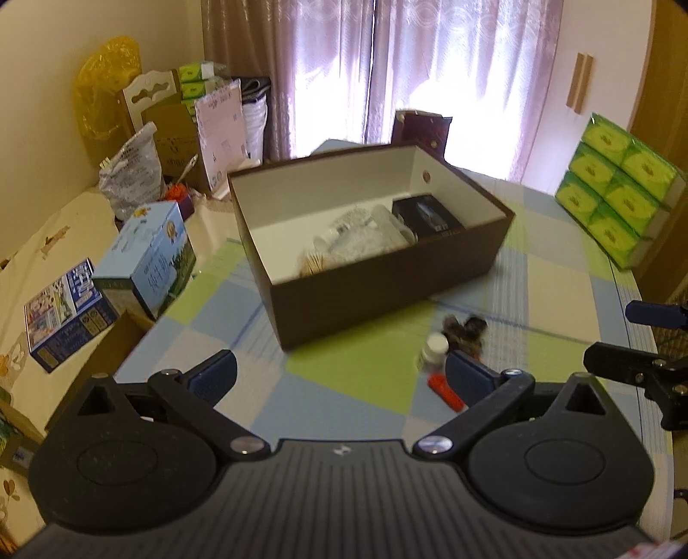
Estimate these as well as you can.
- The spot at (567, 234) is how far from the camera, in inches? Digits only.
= 22
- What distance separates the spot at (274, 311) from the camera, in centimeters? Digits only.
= 31
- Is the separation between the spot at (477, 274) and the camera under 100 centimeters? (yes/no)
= Yes.
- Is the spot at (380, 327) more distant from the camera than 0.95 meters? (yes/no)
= No.
